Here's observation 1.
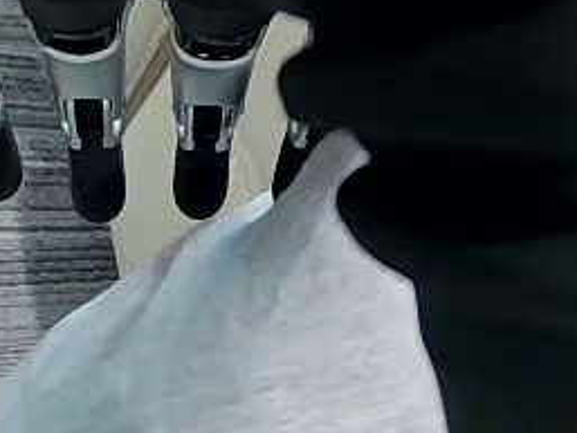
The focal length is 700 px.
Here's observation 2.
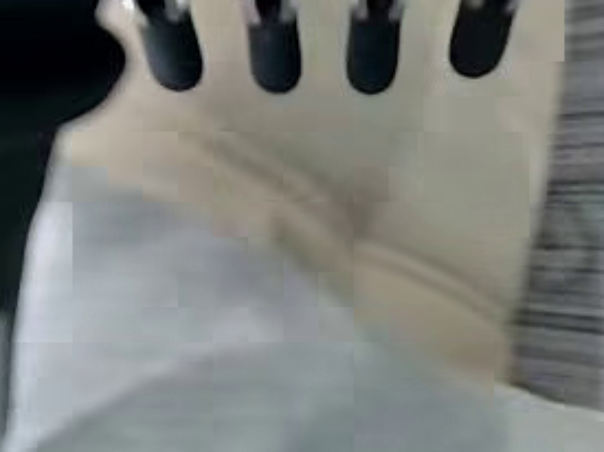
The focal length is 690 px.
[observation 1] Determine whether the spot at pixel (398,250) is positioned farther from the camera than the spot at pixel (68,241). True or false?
False.

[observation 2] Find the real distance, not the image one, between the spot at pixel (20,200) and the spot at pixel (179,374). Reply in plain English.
Around 8.3 cm, point to point.

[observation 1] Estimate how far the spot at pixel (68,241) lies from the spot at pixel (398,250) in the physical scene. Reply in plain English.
59.5 cm or so.

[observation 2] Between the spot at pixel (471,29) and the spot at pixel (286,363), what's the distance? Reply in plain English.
Best guess: 8.4 cm.

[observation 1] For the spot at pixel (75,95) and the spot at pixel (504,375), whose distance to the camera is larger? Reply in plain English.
I'd go with the spot at pixel (75,95).

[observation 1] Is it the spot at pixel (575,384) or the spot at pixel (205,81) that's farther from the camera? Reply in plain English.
The spot at pixel (205,81) is farther.

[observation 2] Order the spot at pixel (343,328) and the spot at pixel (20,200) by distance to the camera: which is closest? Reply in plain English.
The spot at pixel (20,200) is closest.

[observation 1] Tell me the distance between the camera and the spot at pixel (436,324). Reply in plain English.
Its depth is about 6.5 cm.

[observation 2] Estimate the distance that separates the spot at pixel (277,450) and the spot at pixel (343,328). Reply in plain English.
The distance is about 3.8 cm.

